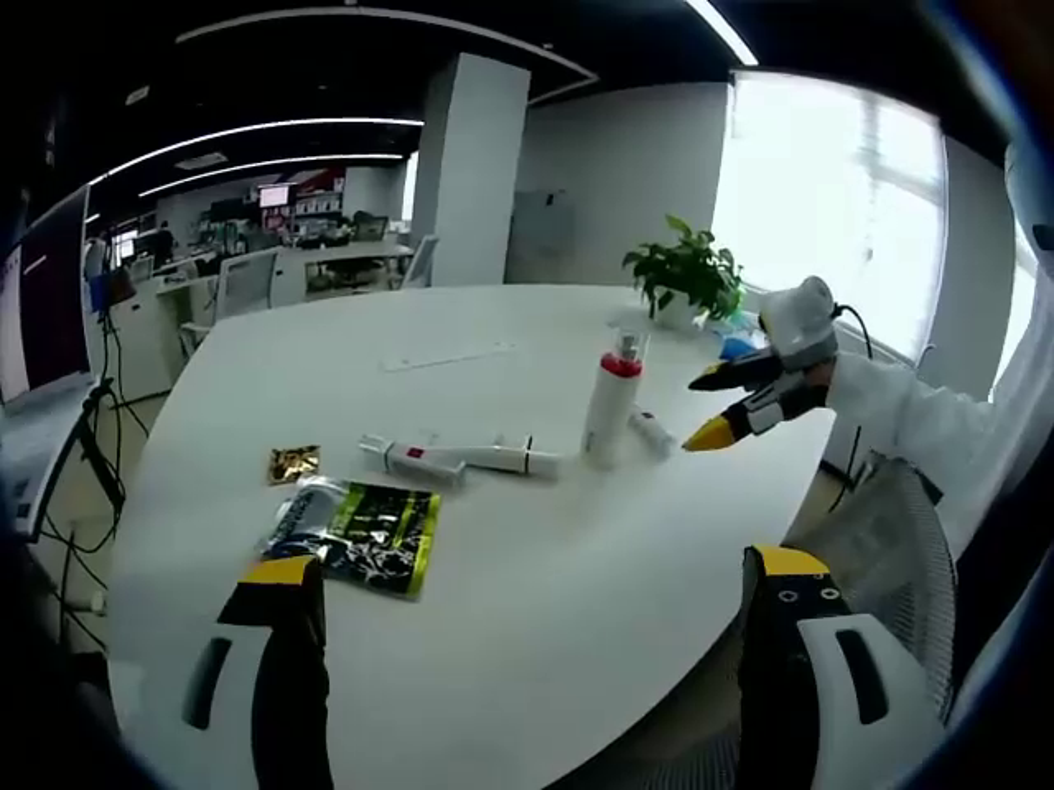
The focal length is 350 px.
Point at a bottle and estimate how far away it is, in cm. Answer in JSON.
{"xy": [620, 371], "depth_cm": 34.5}
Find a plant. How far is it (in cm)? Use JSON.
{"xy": [697, 270], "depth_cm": 92.3}
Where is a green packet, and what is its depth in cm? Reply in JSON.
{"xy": [368, 534], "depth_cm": 26.7}
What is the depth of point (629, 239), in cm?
269.7
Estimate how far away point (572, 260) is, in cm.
323.7
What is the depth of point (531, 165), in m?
3.38
